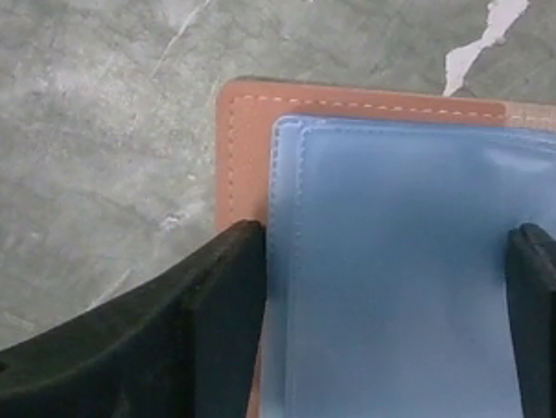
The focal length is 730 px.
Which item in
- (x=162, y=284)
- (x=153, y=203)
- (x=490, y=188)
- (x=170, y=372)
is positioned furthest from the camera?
(x=153, y=203)

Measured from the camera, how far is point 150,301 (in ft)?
0.363

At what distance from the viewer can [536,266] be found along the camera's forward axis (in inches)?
4.50

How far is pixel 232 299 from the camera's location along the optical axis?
0.127 m

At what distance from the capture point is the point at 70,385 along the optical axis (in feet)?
0.257

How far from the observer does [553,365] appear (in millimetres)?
98

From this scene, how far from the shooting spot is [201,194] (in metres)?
0.159

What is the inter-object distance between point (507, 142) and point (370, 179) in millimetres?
28

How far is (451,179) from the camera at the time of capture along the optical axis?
0.140m

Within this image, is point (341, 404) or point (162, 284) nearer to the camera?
point (162, 284)

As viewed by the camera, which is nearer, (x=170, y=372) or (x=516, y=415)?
(x=170, y=372)

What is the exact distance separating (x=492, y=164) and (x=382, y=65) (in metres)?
0.030

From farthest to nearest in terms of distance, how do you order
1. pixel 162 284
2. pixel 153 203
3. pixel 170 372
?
pixel 153 203 → pixel 162 284 → pixel 170 372

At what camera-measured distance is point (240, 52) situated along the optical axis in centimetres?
14.8

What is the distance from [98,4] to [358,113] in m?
0.056

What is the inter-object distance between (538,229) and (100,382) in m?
0.089

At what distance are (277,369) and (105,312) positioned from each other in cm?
6.0

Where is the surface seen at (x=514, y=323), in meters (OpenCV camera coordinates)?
(0.046, 0.023, 0.139)

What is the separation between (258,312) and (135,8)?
2.55 inches

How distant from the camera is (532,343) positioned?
4.53 inches

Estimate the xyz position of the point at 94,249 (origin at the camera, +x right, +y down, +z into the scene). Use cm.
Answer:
(-3.9, 0.8, 16.8)

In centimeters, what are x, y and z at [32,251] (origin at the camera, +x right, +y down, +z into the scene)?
(-5.2, 0.9, 17.1)

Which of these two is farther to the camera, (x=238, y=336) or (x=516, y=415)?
(x=516, y=415)
